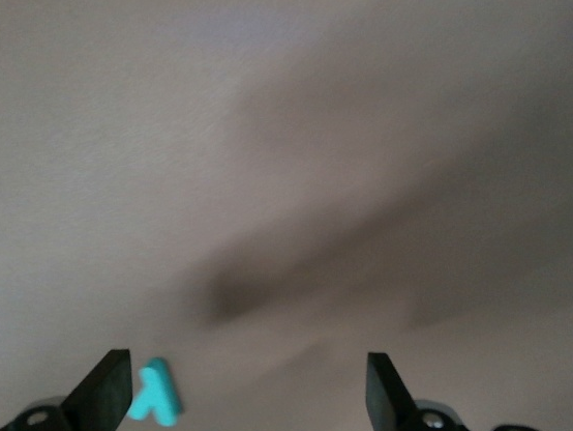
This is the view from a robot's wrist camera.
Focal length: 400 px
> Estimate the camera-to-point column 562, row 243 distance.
0.171 meters
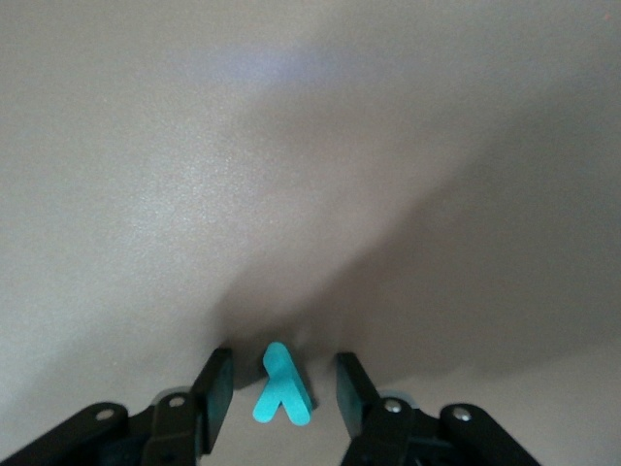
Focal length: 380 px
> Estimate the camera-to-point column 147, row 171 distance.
0.140 meters
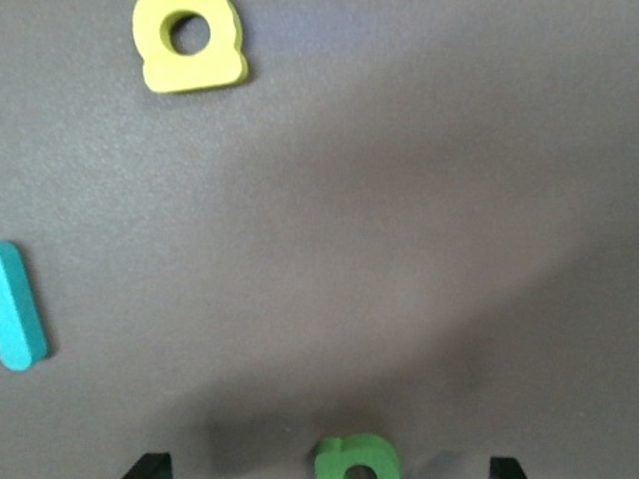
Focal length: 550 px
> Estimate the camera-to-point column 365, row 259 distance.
0.149 meters
